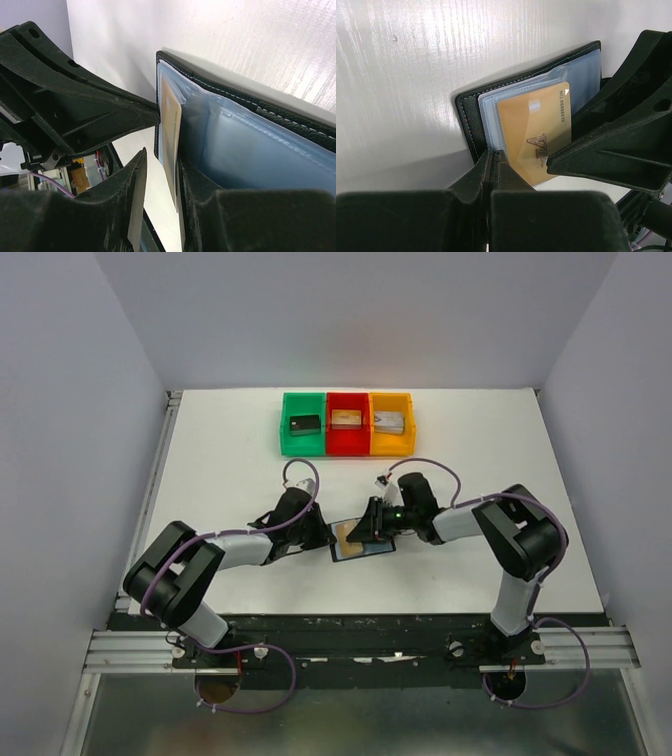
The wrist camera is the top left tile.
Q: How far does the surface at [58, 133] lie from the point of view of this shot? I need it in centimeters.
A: 15.9 cm
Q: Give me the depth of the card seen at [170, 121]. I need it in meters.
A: 0.139 m
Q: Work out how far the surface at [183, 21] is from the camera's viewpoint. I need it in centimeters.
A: 13.0 cm
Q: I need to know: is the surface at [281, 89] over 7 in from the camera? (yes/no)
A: no
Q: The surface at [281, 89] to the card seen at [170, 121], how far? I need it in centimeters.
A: 7.2 cm
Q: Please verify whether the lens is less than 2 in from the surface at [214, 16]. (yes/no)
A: no
